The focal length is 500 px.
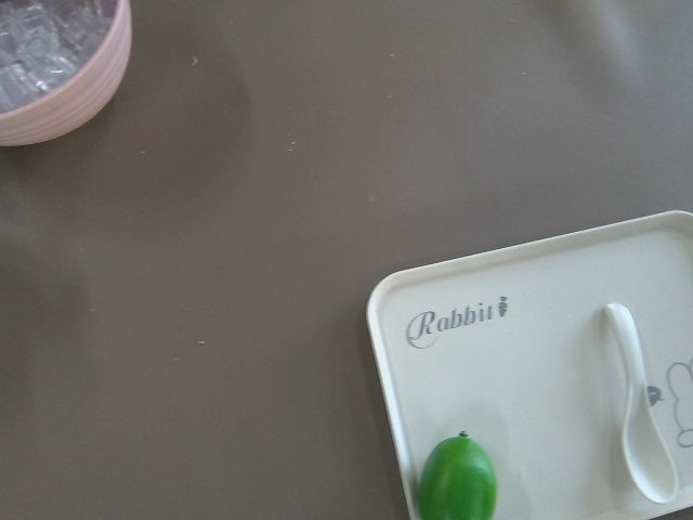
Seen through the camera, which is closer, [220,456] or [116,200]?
[220,456]

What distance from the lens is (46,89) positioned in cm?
37.4

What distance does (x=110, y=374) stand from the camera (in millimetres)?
380

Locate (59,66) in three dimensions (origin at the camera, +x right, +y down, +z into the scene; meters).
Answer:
(-0.219, -0.149, 0.381)

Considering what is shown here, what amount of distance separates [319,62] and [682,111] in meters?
0.34

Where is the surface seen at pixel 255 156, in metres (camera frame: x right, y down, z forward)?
(-0.079, -0.091, 0.432)

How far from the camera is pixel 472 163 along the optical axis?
0.44 m

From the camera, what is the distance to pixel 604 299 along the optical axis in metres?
0.42

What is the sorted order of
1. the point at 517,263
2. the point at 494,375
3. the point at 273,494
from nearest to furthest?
the point at 273,494 → the point at 494,375 → the point at 517,263

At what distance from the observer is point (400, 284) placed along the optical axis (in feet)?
1.33

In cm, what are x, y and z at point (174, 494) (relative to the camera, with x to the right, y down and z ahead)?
(-12.4, 16.6, 36.2)

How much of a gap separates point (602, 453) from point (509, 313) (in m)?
0.12

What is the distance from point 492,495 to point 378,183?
0.829 ft

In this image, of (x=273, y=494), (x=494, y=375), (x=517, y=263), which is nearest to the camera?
(x=273, y=494)

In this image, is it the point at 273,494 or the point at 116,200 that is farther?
the point at 116,200

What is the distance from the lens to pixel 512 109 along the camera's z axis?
45.8 cm

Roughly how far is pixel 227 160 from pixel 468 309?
236mm

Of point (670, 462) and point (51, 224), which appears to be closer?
point (670, 462)

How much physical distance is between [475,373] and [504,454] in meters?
0.06

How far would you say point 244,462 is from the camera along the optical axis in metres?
0.37

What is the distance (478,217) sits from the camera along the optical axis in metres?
0.43

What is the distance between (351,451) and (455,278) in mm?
158

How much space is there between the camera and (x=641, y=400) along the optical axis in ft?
1.27
